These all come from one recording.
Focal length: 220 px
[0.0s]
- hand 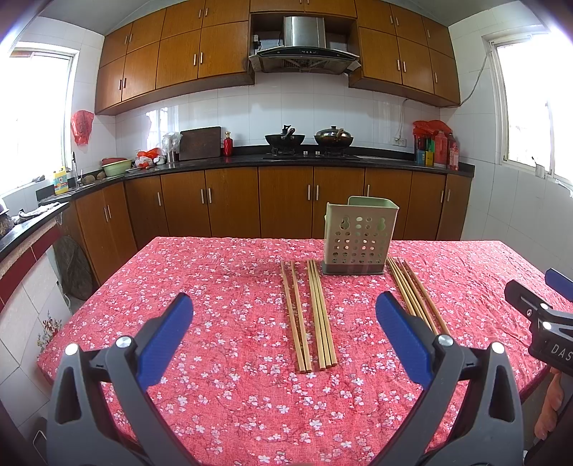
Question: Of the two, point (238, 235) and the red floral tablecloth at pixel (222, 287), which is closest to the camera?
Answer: red floral tablecloth at pixel (222, 287)

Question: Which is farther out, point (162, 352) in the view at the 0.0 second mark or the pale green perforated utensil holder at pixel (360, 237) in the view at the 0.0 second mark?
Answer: pale green perforated utensil holder at pixel (360, 237) in the view at the 0.0 second mark

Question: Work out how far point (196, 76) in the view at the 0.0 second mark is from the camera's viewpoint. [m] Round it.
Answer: 1.31

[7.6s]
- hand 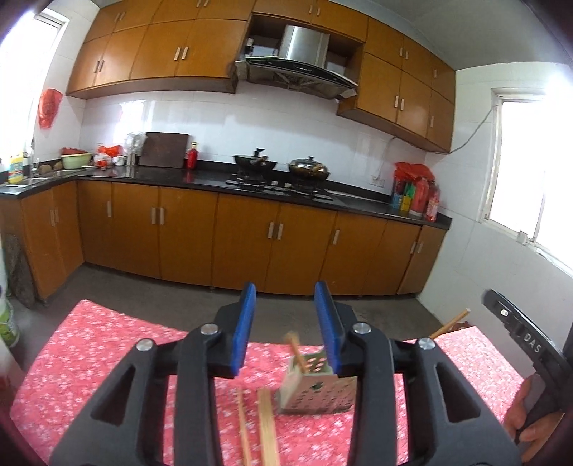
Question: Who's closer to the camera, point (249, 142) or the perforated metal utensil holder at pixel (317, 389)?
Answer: perforated metal utensil holder at pixel (317, 389)

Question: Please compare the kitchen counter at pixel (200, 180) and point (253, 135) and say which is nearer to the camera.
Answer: kitchen counter at pixel (200, 180)

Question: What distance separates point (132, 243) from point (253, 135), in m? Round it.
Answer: 1.24

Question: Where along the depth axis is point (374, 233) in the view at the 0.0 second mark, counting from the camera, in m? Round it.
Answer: 0.38

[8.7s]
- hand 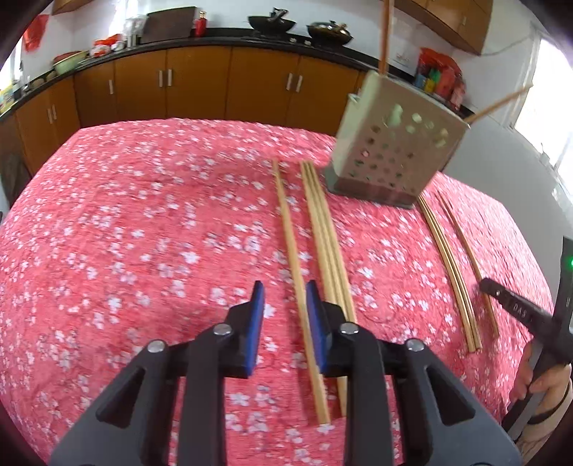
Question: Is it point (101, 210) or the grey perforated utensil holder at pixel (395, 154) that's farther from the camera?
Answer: grey perforated utensil holder at pixel (395, 154)

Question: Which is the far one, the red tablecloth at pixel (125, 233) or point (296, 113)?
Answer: point (296, 113)

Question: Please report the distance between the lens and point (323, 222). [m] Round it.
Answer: 0.20

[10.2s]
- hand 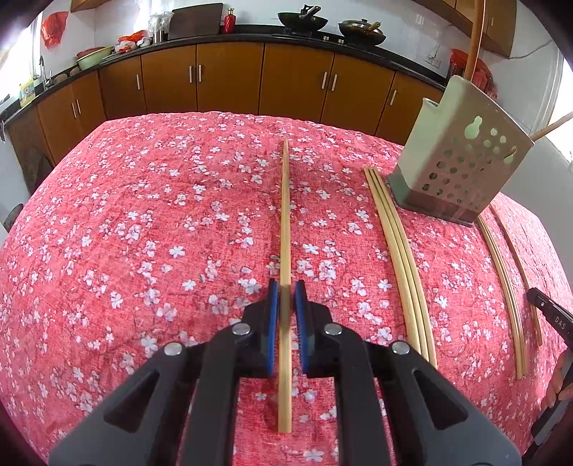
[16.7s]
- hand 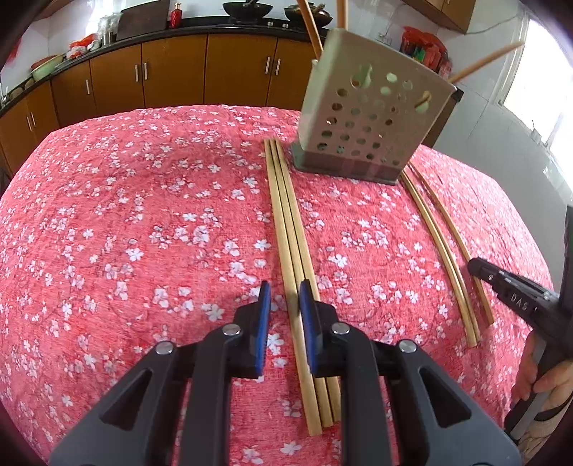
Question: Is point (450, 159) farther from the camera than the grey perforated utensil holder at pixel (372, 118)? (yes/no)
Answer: Yes.

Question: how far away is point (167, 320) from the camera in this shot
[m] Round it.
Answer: 0.11

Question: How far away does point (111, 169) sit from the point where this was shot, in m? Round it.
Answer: 0.17

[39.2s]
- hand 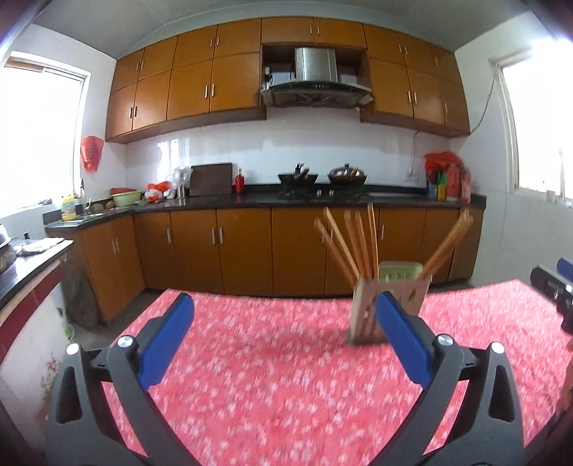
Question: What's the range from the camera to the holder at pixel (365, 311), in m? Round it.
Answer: 0.34

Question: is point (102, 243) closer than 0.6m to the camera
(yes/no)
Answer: No.

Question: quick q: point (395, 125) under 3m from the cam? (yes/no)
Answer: Yes.

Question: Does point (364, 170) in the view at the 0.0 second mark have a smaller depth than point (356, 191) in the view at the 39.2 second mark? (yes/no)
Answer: Yes.

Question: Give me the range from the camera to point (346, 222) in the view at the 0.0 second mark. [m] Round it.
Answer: 0.37

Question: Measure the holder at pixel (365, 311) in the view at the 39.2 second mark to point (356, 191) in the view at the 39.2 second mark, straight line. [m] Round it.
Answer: 1.52

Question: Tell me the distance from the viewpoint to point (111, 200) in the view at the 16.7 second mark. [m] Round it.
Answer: 0.15

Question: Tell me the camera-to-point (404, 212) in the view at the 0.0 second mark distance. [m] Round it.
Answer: 1.58

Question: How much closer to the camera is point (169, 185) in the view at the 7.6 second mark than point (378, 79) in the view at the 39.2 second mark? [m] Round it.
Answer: 0.20

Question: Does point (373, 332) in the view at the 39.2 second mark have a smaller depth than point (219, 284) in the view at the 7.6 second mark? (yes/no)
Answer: Yes.

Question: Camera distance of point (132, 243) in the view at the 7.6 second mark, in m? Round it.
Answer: 1.24

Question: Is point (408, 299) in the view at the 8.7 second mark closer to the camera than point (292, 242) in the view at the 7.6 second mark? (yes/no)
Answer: Yes.

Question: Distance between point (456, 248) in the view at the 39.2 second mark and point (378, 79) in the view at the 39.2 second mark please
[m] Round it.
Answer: 1.58

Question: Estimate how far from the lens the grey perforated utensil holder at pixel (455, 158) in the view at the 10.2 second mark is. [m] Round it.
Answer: 0.15

